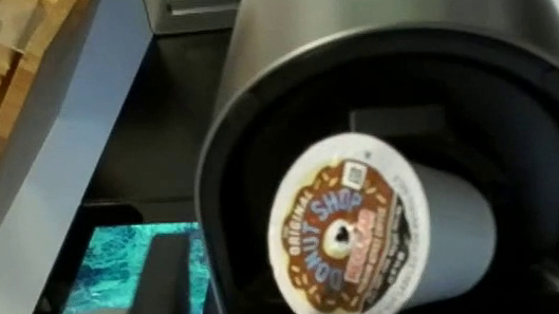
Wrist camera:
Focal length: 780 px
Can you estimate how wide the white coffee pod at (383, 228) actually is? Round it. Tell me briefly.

Around 6 cm across.

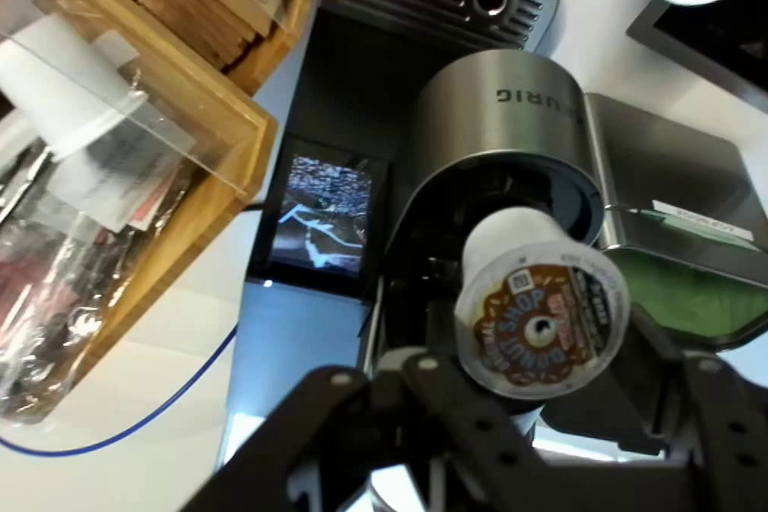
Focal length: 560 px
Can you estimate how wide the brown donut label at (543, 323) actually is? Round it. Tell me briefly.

Around 4 cm across.

